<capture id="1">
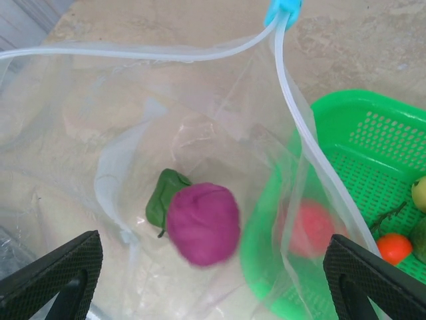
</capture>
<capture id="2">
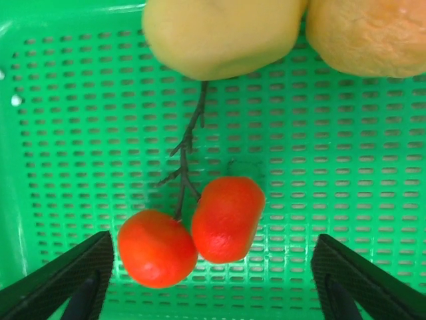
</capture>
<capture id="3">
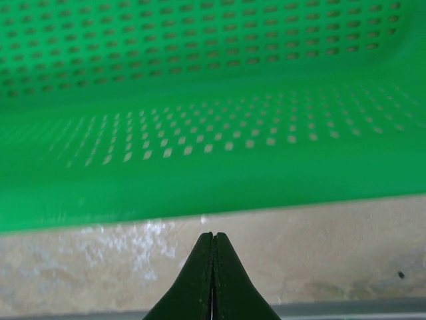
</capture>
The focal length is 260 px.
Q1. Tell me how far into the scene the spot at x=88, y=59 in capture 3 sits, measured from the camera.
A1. ~0.161 m

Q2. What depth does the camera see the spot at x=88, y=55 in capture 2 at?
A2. ~0.147 m

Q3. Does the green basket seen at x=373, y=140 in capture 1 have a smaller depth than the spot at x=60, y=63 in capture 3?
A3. no

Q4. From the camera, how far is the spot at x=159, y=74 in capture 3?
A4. ~0.163 m

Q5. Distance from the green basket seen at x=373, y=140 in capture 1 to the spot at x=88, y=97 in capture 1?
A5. ~0.472 m

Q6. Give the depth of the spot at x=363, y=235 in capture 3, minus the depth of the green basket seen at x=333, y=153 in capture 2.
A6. 0.045 m

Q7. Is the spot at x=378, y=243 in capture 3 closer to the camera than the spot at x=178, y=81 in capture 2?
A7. no

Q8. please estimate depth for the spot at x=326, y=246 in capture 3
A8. ~0.190 m

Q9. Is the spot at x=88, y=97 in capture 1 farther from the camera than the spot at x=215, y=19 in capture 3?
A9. yes

